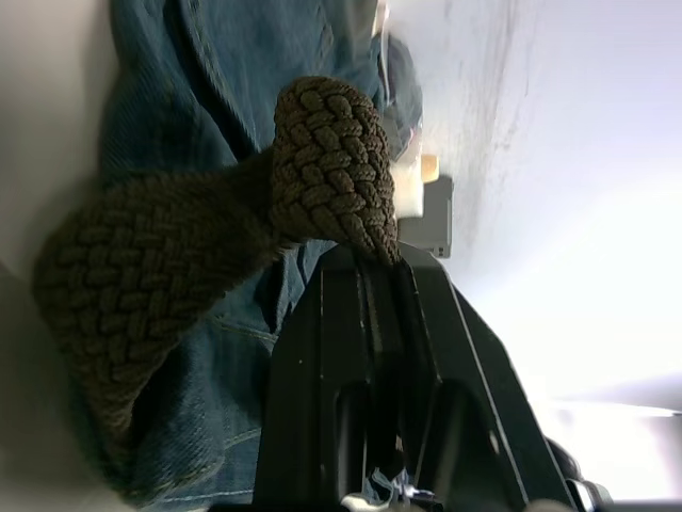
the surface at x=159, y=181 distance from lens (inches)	4
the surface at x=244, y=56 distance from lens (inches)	7
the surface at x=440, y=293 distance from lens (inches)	3
